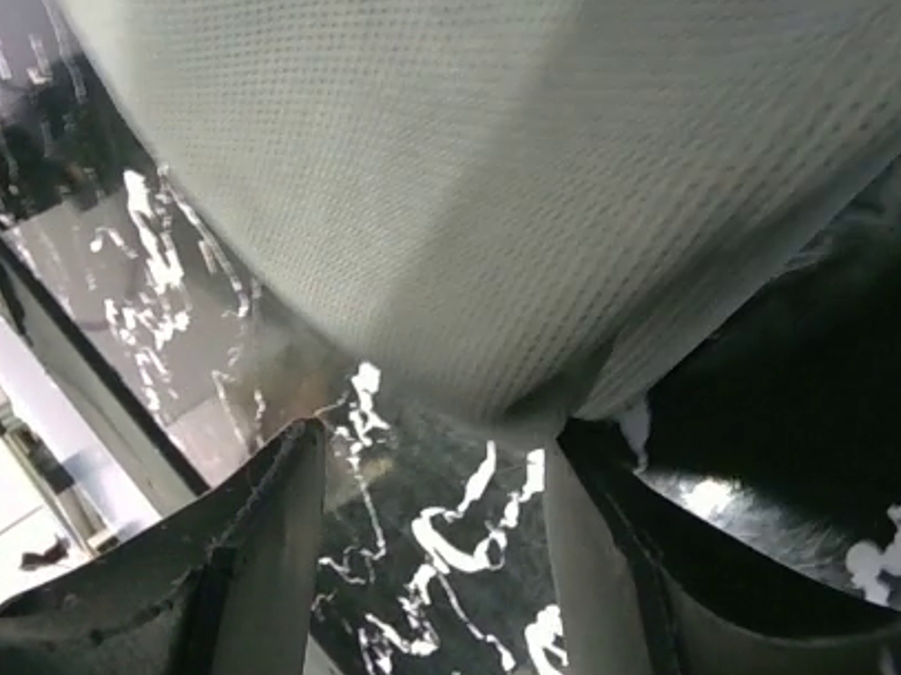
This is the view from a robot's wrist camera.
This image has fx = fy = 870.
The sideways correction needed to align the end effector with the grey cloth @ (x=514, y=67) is 0.9 cm to the right.
